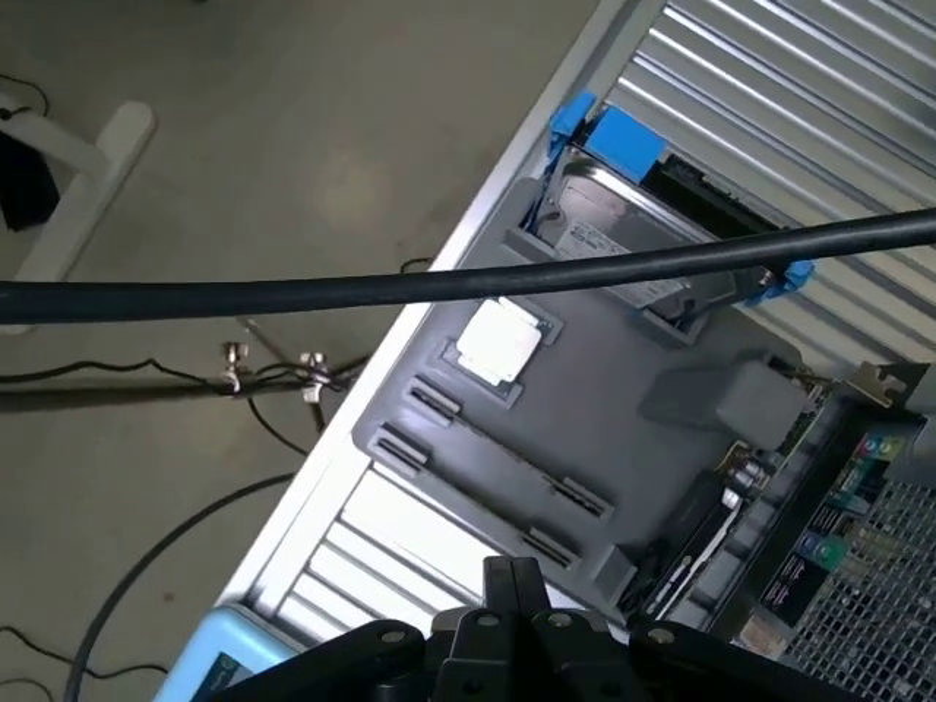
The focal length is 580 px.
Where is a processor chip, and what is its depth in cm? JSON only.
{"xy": [503, 341], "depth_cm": 35.5}
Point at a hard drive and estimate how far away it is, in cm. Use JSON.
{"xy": [622, 220], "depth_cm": 24.4}
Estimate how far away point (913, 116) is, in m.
0.378
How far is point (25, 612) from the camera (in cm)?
123.6
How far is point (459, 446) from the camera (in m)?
0.365
